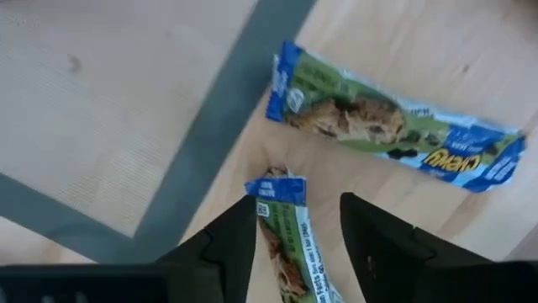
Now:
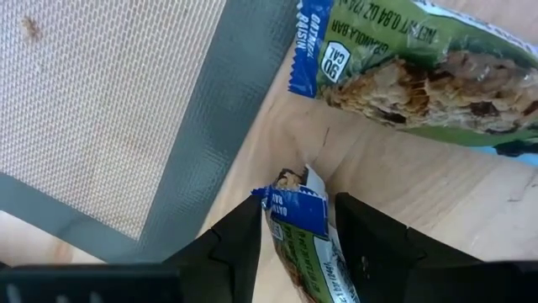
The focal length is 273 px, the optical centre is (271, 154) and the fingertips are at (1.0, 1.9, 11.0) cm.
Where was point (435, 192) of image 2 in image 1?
[361, 188]
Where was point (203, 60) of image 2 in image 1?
[206, 93]
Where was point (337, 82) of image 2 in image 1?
[297, 112]
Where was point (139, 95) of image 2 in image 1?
[153, 114]
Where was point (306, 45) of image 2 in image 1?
[278, 89]
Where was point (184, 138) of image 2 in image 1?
[185, 149]
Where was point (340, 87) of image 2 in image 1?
[299, 115]
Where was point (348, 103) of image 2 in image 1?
[304, 125]
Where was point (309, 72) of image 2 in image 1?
[279, 106]
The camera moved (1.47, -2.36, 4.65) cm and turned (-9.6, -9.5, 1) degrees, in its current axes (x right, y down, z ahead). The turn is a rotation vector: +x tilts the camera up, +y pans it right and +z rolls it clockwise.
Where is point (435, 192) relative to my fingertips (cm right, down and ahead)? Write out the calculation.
Same point in image 1: (361, 188)
Lens distortion: small
With the camera's turn undone = (361, 188) rotated by (9.6, 9.5, -1) degrees = (414, 141)
Disparity in y = 141 - 192 = -51 px
Pixels from centre = 141 - 154 = -13 px
Depth = (focal length * move down - pixels from centre * move ahead) / disparity = (273 * (-2.36) - (-13) * 4.65) / (-51) = (-644.28 - (-60.45)) / (-51) = -583.83 / (-51) = 11.4 cm
Right of the camera = (x - centre x) * depth / focal length = (435 - 271) * 11.4 / 273 = 6.8 cm
Down from the camera = (y - centre y) * depth / focal length = (192 - 154) * 11.4 / 273 = 1.6 cm
From the fingertips = (right, down, depth) - fingertips = (6.8, 1.6, 11.4) - (1.0, 1.9, 11.0) = (5.8, -0.3, 0.4) cm
Between the fingers? no
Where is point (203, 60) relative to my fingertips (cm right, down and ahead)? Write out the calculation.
Same point in image 1: (206, 93)
Lens distortion: small
With the camera's turn undone = (206, 93) rotated by (9.6, 9.5, -1) degrees = (249, 46)
Disparity in x = 249 - 203 = 46 px
Pixels from centre = 249 - 271 = -22 px
Depth = (focal length * move right - pixels from centre * move ahead) / disparity = (273 * 1.47 - (-22) * 4.65) / 46 = (401.31 - (-102.3)) / 46 = 503.61 / 46 = 10.9 cm
Right of the camera = (x - centre x) * depth / focal length = (203 - 271) * 10.9 / 273 = -2.7 cm
Down from the camera = (y - centre y) * depth / focal length = (60 - 154) * 10.9 / 273 = -3.8 cm
From the fingertips = (right, down, depth) - fingertips = (-2.7, -3.8, 10.9) - (1.0, 1.9, 11.0) = (-3.7, -5.7, -0.1) cm
Between the fingers? no
